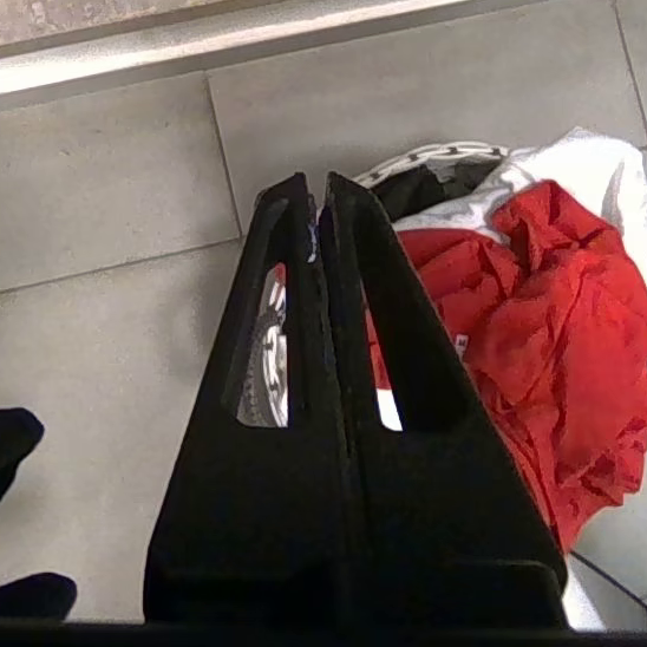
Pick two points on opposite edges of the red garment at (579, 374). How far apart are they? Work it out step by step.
Physical size ≈ 29.4 cm
Edge pixels: (496, 210), (638, 489)
Apparent size = sqrt((638 - 496)^2 + (489 - 210)^2) = 313 px
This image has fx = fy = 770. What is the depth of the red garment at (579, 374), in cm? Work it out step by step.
Distance = focal length * physical size / apparent size = 770 * 29.4 / 313 = 72.3 cm
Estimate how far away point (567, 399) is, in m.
0.668
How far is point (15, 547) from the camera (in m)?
1.031
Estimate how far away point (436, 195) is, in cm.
80.7
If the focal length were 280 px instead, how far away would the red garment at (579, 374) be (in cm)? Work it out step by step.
Distance = focal length * physical size / apparent size = 280 * 29.4 / 313 = 26.3 cm
